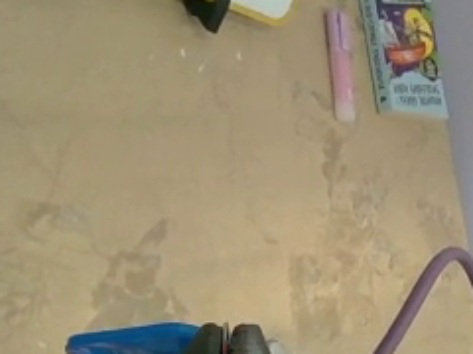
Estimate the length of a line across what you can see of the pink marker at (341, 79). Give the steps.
Real span ≈ 12.0 cm
Edge pixels: (335, 10), (346, 123)
Span in pixels = √((346 - 335)² + (123 - 10)²) = 114 px
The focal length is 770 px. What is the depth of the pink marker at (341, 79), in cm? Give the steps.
Distance = focal length × real span / span in pixels = 770 × 12.0 / 114 = 81.1 cm
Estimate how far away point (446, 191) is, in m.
0.960
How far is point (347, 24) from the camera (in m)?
0.794
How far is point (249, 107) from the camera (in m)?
0.667
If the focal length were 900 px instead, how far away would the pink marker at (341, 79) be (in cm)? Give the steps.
Distance = focal length × real span / span in pixels = 900 × 12.0 / 114 = 94.7 cm
